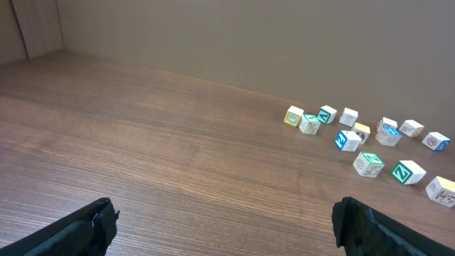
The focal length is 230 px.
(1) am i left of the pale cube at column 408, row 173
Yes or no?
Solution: Yes.
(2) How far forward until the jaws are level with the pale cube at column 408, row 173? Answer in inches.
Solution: 9.7
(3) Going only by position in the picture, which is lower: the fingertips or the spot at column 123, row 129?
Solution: The fingertips.
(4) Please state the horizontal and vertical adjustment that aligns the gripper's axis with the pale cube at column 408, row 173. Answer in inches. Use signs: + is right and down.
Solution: [12.1, 6.5]
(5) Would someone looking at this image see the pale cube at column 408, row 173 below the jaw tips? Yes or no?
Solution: No.
